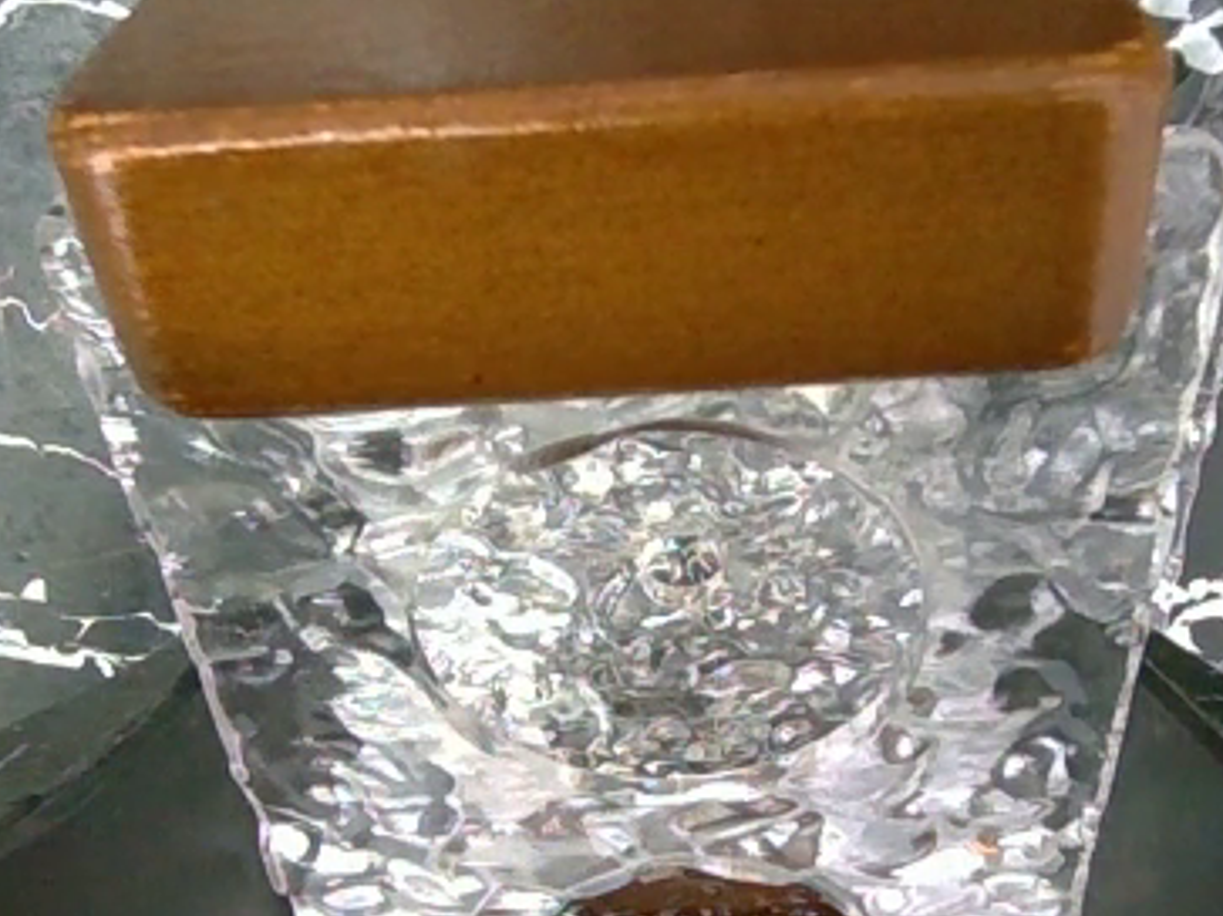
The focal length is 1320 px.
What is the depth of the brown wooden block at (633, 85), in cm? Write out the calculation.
True size: about 5.6 cm
Edges: (54, 120), (1164, 54)
Apparent size = sqrt((1164 - 54)^2 + (120 - 54)^2) = 1112 px
Depth = focal length * true size / apparent size = 1320 * 5.6 / 1112 = 6.6 cm
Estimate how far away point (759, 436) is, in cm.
9.1
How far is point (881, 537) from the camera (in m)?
0.097
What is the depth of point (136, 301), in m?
0.069
